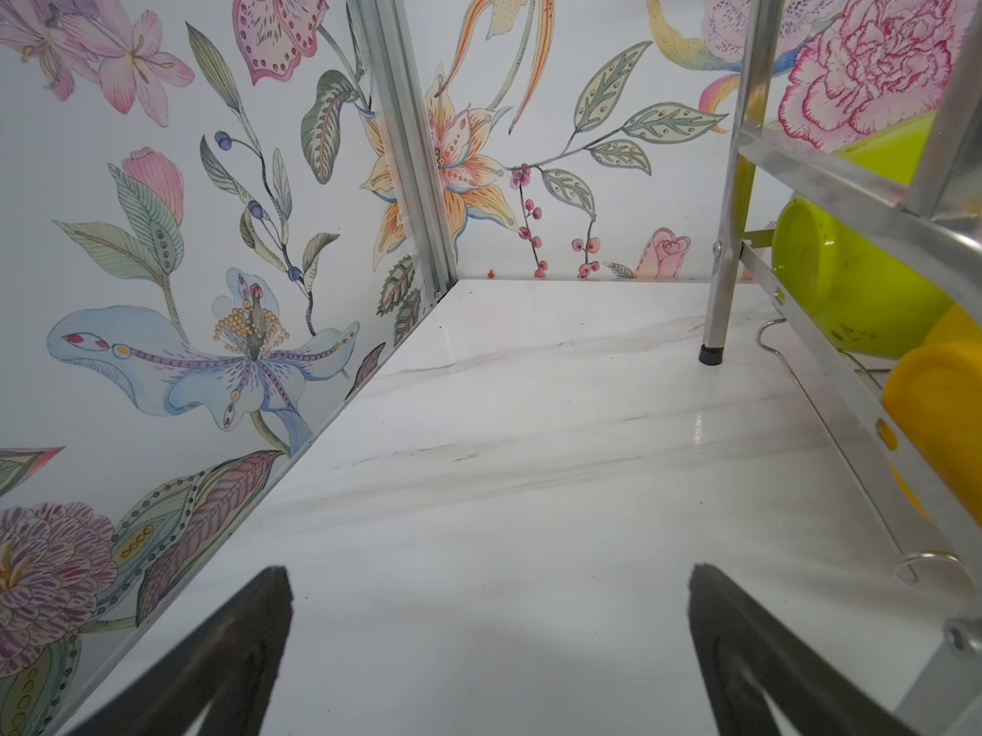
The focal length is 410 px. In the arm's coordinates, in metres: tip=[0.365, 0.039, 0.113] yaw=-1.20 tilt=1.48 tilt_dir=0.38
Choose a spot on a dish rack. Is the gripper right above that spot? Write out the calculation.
Dish rack: pixel (831, 182)
Going straight down, the gripper lands: below the picture
Gap right in the picture: about 0.131 m
Gap up in the picture: about 0.099 m
Picture right, in the arm's axes = (cos(yaw), sin(yaw)) = (cos(-1.20), sin(-1.20)) = (0.362, -0.932)
Picture up, in the arm's axes = (-sin(yaw), cos(yaw)) = (0.932, 0.362)
Move = gap right * picture right + gap up * picture up = 0.131 * (0.362, -0.932) + 0.099 * (0.932, 0.362) = (0.140, -0.086) m
Target = tip + move = (0.365, 0.039) + (0.140, -0.086) = (0.505, -0.047) m
Distance to move = sqrt(0.140^2 + (-0.086)^2) = 0.164 m
Lined up (within 0.02 m)? 0.164 >= 0.02, so no
